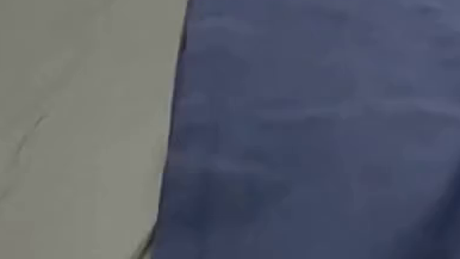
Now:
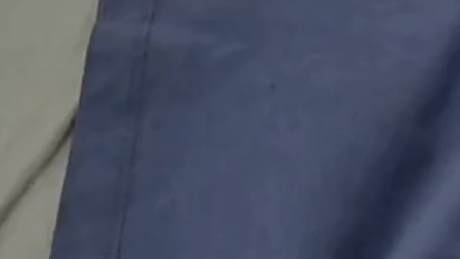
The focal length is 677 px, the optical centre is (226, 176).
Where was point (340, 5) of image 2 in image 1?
[369, 139]
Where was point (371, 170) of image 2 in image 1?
out of view
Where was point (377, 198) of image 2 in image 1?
out of view
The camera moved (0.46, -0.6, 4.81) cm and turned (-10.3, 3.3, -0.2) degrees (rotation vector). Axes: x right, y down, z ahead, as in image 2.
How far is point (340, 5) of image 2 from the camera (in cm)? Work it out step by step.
In image 1: (369, 139)
Lens distortion: too large to triangulate
Estimated depth: about 23.3 cm
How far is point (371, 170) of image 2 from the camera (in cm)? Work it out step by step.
In image 1: out of view, so can't triangulate
Estimated depth: about 19.4 cm
